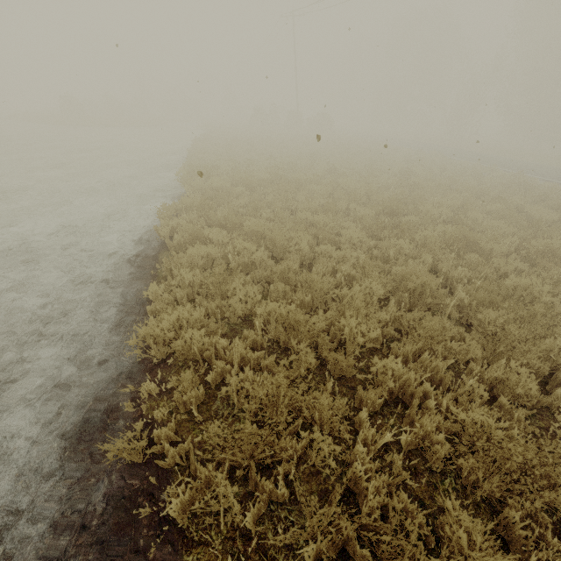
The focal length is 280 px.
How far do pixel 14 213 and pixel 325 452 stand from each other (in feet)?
35.3

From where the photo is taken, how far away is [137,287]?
534cm

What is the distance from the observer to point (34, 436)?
3006 mm

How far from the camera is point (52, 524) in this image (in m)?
2.38

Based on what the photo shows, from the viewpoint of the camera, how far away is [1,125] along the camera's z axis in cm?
2691

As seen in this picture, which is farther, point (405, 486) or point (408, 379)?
point (408, 379)

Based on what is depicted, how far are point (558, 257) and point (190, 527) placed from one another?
342 inches

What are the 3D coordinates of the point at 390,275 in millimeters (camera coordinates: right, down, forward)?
(2422, -106, 6176)

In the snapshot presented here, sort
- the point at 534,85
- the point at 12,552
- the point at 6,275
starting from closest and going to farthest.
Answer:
the point at 12,552 < the point at 6,275 < the point at 534,85

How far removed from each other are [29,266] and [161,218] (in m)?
3.19

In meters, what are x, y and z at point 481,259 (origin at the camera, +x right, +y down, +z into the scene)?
(4.27, -0.46, 5.95)

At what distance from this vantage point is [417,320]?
4.39 metres

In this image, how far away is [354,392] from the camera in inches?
141

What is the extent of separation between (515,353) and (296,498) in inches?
135

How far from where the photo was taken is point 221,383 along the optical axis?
140 inches

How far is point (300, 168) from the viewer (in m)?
13.8

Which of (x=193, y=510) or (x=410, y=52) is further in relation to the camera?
(x=410, y=52)

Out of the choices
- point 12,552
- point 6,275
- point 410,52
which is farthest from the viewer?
point 410,52

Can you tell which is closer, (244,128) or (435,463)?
(435,463)

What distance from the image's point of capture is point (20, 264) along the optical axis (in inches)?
232
